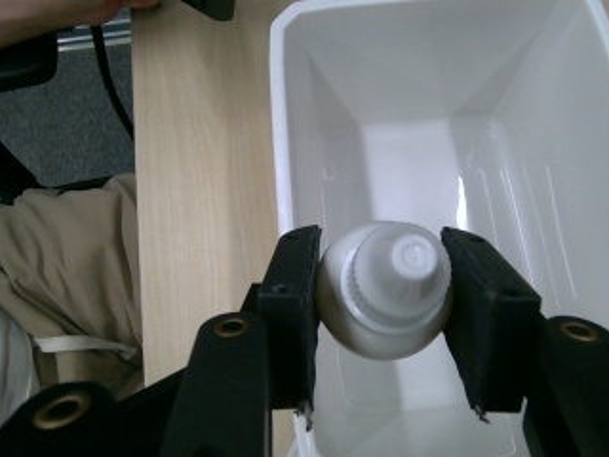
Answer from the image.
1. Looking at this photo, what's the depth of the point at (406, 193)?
32.1 centimeters from the camera.
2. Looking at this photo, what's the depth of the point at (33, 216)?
42.4 centimeters from the camera.
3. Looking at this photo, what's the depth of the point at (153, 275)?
32.4 centimeters from the camera.
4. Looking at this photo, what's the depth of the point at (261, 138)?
35.0 centimeters from the camera.
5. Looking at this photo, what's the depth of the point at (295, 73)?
23.7 centimeters from the camera.
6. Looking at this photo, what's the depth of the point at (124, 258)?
41.4 centimeters from the camera.
